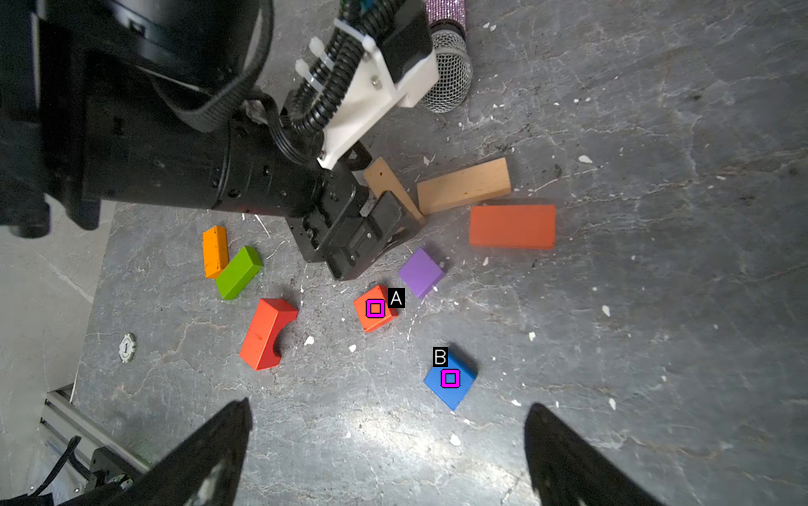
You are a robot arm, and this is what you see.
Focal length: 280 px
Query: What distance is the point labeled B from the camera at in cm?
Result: 21.6 cm
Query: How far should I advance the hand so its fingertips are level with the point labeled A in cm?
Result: 14.3 cm
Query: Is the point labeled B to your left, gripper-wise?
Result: no
